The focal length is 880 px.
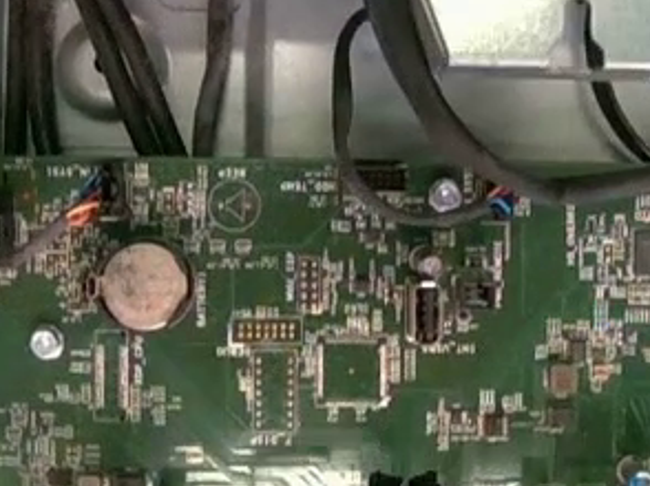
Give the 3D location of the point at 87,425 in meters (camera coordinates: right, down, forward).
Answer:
(-0.057, 0.044, 0.214)

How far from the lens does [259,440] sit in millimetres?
215

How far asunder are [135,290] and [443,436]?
0.082 meters

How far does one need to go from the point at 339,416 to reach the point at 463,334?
0.119 ft

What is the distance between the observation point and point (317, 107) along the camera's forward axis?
0.226m

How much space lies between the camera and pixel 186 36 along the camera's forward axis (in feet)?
0.751

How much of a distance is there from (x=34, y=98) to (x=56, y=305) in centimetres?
5.3

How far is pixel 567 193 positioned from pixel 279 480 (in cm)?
9.7

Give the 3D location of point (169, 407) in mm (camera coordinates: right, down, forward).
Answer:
(-37, 40, 214)

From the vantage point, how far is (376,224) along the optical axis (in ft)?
0.701

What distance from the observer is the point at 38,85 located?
0.224m

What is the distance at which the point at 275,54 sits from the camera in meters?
0.225

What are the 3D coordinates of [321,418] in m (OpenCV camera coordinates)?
(-0.001, 0.043, 0.215)

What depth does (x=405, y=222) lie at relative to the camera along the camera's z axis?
21.0cm

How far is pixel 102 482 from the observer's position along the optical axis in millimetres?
214

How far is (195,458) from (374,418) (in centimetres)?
4.4

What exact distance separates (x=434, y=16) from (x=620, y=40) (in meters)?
0.029

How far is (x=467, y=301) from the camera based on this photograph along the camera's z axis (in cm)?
21.1
